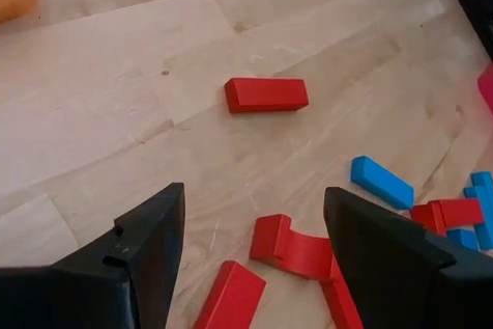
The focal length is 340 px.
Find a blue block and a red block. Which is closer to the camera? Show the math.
Blue block: at (370, 174), depth ≈ 31.5 cm
Red block: at (255, 94), depth ≈ 26.9 cm
Compare the depths: 26.9 < 31.5
Closer to the camera: red block
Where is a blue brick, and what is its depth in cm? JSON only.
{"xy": [464, 235], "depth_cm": 34.3}
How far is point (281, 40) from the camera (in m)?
0.326
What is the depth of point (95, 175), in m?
0.205
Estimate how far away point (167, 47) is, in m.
0.257
